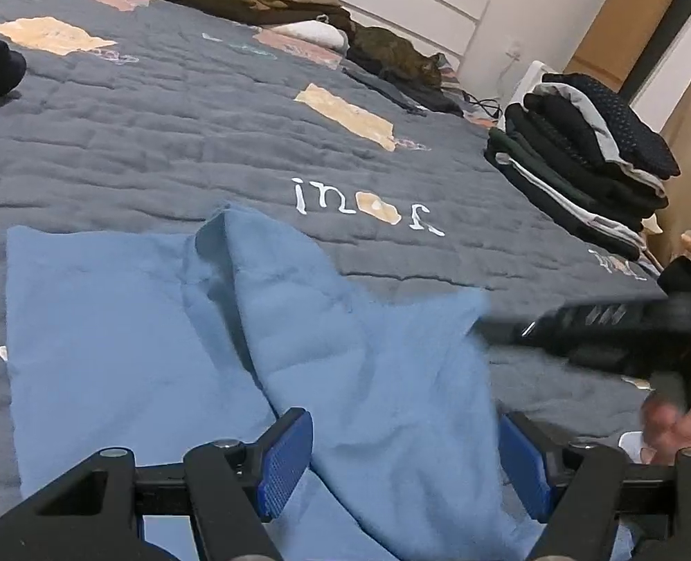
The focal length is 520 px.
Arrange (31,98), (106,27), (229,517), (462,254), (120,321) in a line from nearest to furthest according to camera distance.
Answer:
(229,517), (120,321), (31,98), (462,254), (106,27)

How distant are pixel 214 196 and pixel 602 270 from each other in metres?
0.639

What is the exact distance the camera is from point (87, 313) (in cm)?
25.9

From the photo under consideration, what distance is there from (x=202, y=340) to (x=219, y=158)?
28.6cm

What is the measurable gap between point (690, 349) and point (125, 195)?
1.302ft

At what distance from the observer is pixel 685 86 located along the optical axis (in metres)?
1.582

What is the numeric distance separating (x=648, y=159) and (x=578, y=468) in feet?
3.258

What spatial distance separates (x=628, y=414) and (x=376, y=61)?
4.041 ft

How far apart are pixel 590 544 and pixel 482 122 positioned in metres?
1.584

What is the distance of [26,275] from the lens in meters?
0.259

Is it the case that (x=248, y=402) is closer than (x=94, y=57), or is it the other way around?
(x=248, y=402)

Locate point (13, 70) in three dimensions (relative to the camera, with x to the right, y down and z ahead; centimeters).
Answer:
(-32.9, -20.3, 39.8)

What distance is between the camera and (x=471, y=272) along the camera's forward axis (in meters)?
0.558

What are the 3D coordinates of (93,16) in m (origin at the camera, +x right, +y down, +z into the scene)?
(-0.494, -0.497, 0.810)

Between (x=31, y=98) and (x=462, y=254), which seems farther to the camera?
(x=462, y=254)

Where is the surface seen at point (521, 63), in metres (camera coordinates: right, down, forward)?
(0.744, -0.955, 2.028)

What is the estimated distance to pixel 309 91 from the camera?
0.915 m

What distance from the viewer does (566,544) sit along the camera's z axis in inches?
2.39

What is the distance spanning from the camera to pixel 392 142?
2.934 feet

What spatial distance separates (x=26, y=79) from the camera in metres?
0.471

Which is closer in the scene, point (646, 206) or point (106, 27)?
point (106, 27)

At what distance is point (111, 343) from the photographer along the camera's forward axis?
252 millimetres

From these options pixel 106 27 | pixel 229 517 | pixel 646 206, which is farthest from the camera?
pixel 646 206
